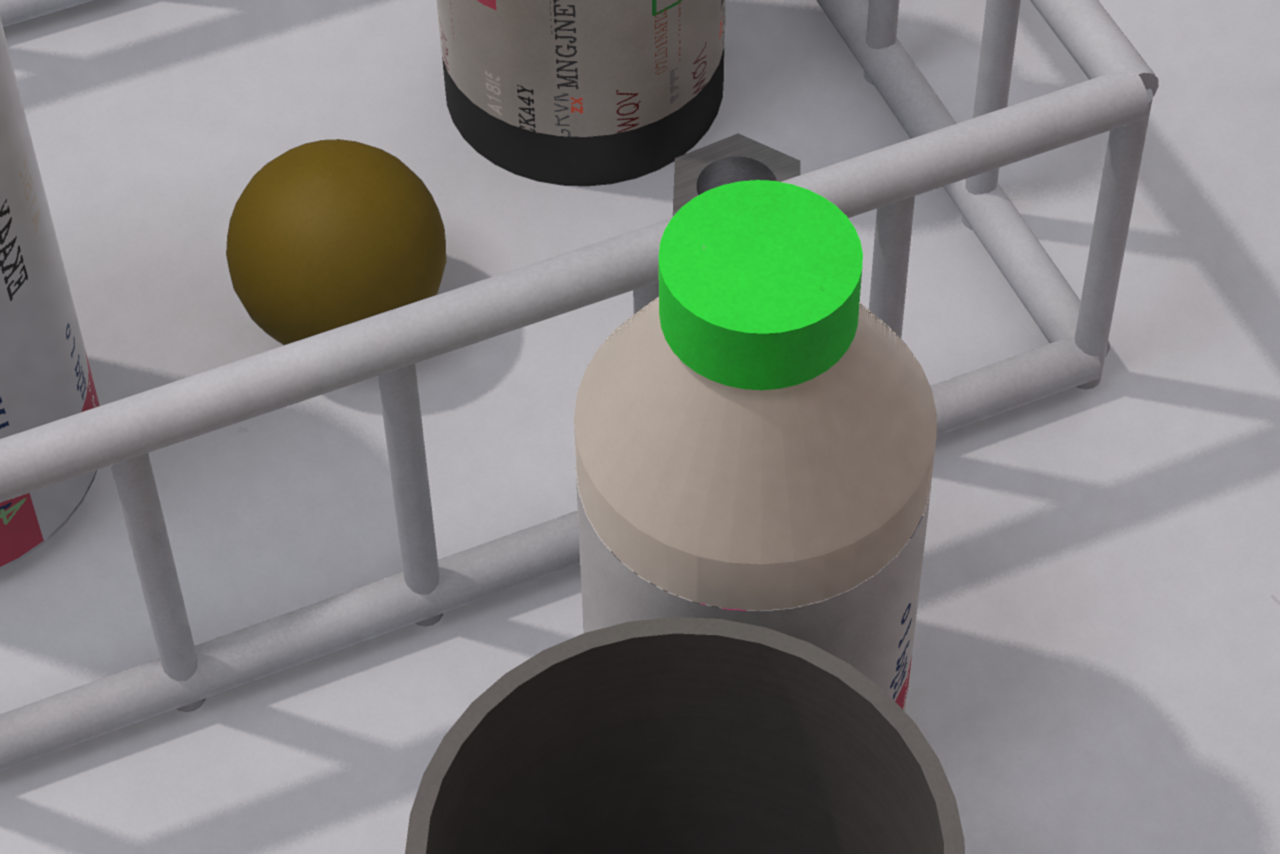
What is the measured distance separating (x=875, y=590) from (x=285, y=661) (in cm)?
12.3

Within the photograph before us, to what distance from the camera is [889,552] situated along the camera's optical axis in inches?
17.58

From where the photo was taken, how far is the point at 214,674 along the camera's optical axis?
1.688ft

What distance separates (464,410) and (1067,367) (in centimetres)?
11.8

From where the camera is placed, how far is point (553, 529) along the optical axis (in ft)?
1.744

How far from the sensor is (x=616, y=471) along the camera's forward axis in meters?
0.439

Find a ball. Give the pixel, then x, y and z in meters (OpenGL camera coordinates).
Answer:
[333,239], at (-0.058, 0.035, -0.540)

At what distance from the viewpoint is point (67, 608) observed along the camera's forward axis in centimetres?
53.5

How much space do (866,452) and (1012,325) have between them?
0.489ft

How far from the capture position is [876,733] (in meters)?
0.429

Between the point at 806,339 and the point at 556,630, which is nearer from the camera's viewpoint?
the point at 806,339

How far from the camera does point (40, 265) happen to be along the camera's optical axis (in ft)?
1.645

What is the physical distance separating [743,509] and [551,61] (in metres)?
0.168

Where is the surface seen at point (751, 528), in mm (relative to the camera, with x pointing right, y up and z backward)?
(17, -15, -432)

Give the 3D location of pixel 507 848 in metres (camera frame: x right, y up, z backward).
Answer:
(-0.021, -0.067, -0.458)

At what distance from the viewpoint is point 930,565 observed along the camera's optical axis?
1.769ft

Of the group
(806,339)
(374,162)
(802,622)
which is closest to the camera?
(806,339)

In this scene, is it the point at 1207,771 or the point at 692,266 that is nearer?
the point at 692,266
